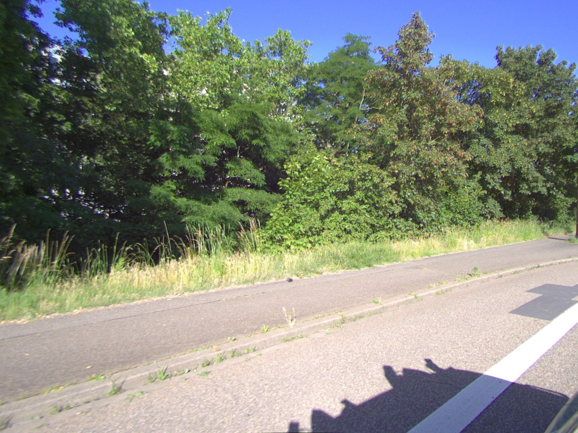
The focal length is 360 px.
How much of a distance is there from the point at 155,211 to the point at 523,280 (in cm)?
1441

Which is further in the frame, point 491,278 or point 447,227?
point 447,227

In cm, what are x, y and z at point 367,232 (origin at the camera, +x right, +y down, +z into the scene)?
(275, 52, 1236)

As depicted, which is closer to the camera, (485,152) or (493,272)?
(493,272)

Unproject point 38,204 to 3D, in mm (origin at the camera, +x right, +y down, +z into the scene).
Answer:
(-8689, -394, 12780)

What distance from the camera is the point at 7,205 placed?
13.3m

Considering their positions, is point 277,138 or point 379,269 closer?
point 379,269

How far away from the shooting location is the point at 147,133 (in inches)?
738

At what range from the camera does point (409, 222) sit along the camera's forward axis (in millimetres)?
15262

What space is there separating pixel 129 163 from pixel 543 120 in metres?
26.5

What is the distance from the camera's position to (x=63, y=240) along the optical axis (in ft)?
44.3

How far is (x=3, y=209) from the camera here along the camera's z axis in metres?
13.0

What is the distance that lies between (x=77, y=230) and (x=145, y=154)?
28.2ft

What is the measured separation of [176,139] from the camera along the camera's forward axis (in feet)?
54.3

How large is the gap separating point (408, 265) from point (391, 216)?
598 cm

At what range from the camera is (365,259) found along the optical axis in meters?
9.74

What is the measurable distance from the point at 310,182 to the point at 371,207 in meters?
2.37

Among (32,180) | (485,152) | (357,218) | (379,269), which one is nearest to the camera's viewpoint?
(379,269)

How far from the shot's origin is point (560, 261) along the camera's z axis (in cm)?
1171

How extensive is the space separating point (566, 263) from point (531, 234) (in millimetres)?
9592

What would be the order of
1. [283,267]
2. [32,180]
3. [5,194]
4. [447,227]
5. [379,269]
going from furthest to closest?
[447,227] > [32,180] > [5,194] > [379,269] > [283,267]

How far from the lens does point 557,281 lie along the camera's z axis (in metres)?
8.07

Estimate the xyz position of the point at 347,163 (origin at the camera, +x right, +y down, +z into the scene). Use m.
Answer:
(2.20, -1.91, 13.31)
